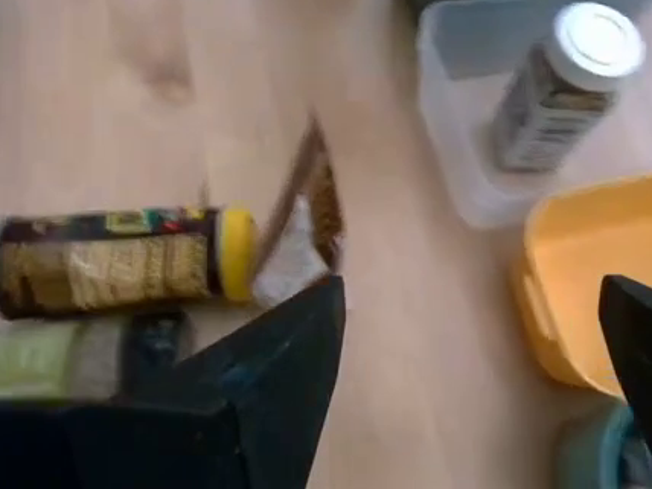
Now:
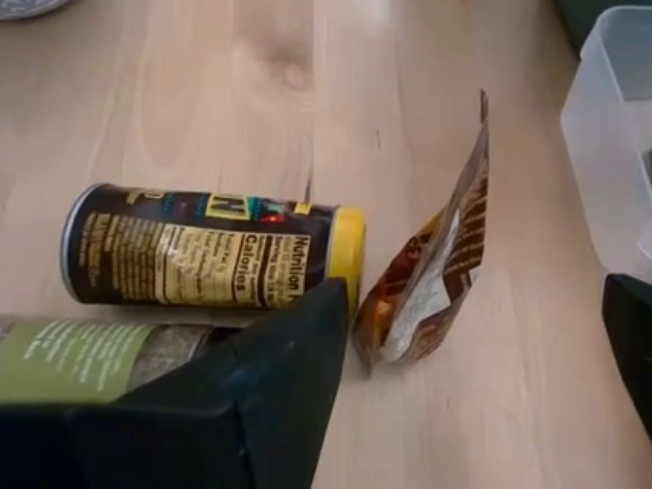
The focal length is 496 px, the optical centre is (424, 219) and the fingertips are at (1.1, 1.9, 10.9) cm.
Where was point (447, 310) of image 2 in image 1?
[324, 271]
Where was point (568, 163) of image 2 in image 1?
[428, 136]
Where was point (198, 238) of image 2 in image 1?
[105, 252]
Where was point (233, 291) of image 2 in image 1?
[145, 290]
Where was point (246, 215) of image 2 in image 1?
[145, 227]
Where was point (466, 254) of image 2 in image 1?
[327, 226]
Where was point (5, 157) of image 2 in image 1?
out of view
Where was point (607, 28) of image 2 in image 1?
[431, 23]
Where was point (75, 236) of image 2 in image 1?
out of view
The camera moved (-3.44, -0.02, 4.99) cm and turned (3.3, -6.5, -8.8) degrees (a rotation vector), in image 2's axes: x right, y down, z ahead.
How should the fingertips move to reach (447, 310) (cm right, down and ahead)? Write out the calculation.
Match in image 1: (324, 271)
Lens distortion: small
Without the rotation = (324, 271) rotated by (-3.3, 6.5, 8.8) degrees = (372, 287)
Disparity in x = 372 - 447 = -75 px
Pixels from centre = 372 - 424 = -52 px
Depth = (focal length · move right - pixels from centre · move ahead) / disparity = (496 · (-3.44) - (-52) · 4.99) / (-75) = (-1706.24 - (-259.48)) / (-75) = -1446.76 / (-75) = 19.3 cm
Right of the camera = (x - centre x) · depth / focal length = (447 - 424) · 19.3 / 496 = 0.9 cm
Down from the camera = (y - centre y) · depth / focal length = (310 - 219) · 19.3 / 496 = 3.5 cm
From the fingertips = (right, down, depth) - fingertips = (0.9, 3.5, 19.3) - (1.1, 1.9, 10.9) = (-0.2, 1.6, 8.4) cm
Is that point where the fingertips would close? no
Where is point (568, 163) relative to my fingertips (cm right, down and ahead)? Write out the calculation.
Match in image 1: (428, 136)
Lens distortion: small
Without the rotation = (428, 136) rotated by (-3.3, 6.5, 8.8) degrees = (495, 170)
Disparity in x = 495 - 568 = -73 px
Pixels from centre = 495 - 424 = 71 px
Depth = (focal length · move right - pixels from centre · move ahead) / disparity = (496 · (-3.44) - 71 · 4.99) / (-73) = (-1706.24 - 354.29) / (-73) = -2060.53 / (-73) = 28.2 cm
Right of the camera = (x - centre x) · depth / focal length = (568 - 424) · 28.2 / 496 = 8.2 cm
Down from the camera = (y - centre y) · depth / focal length = (163 - 219) · 28.2 / 496 = -3.2 cm
From the fingertips = (right, down, depth) - fingertips = (8.2, -3.2, 28.2) - (1.1, 1.9, 10.9) = (7.1, -5.1, 17.3) cm
Is that point where the fingertips would close? no
